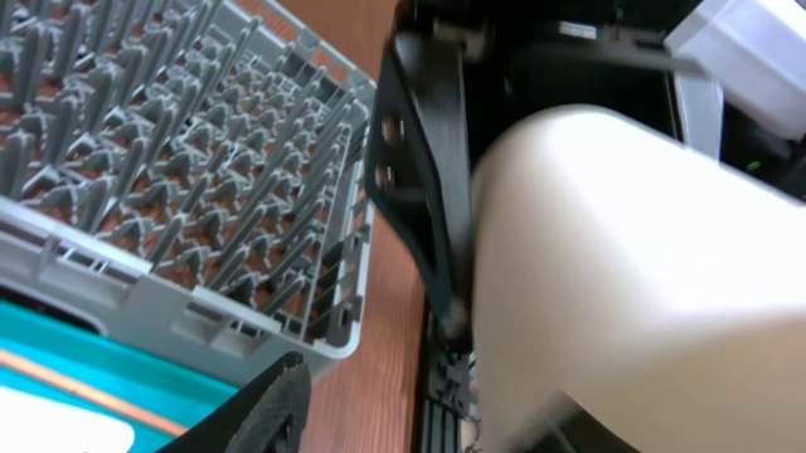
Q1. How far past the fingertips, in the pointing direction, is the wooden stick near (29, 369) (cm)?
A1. 12.8cm

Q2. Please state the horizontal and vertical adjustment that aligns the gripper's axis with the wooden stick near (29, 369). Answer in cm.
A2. left by 24.7cm, down by 12.9cm

